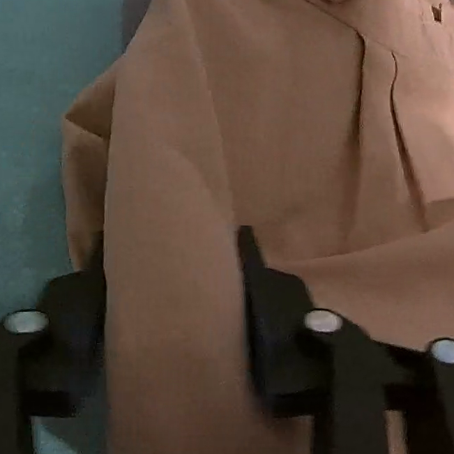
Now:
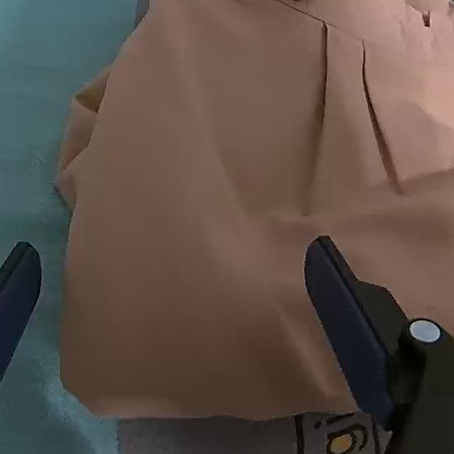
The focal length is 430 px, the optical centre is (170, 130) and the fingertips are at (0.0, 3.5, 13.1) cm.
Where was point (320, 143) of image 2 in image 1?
[358, 180]
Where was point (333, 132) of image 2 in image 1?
[371, 169]
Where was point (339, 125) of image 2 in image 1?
[376, 159]
